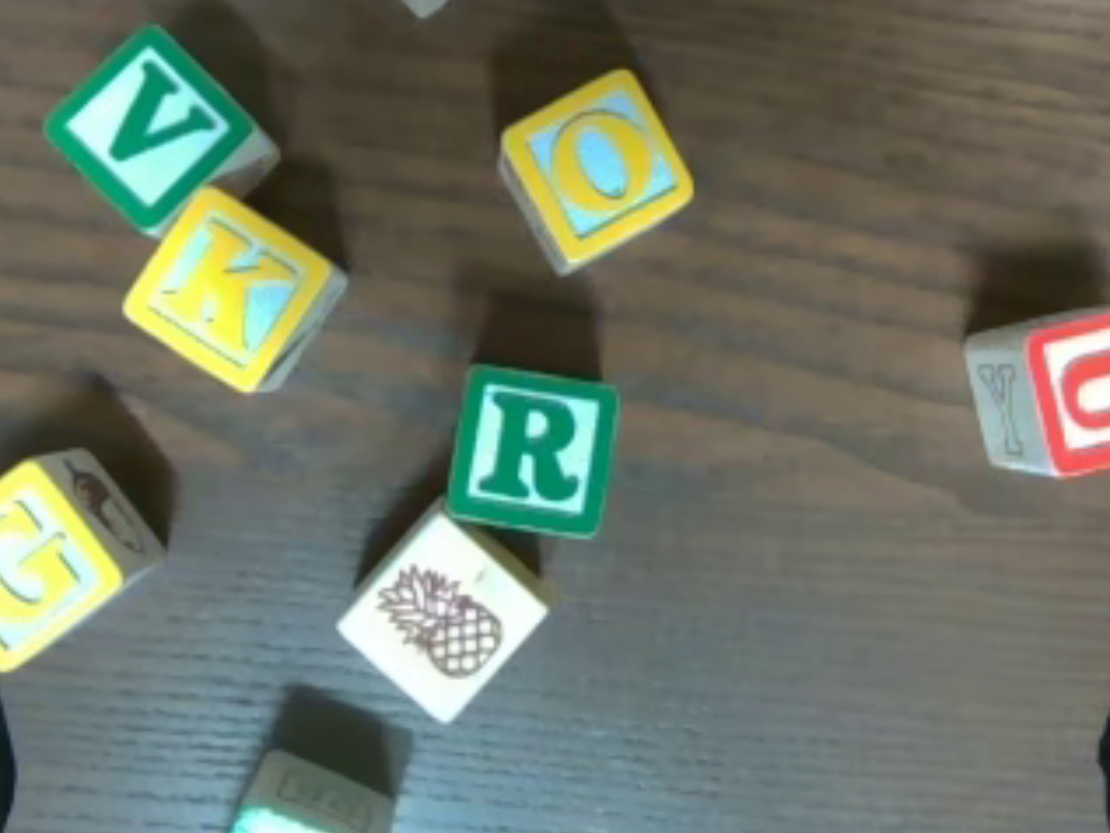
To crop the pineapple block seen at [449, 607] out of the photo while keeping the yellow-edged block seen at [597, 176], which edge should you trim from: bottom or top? bottom
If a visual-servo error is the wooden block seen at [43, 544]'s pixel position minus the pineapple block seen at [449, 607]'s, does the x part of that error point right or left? left
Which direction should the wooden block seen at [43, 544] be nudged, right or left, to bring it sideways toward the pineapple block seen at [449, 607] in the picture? right
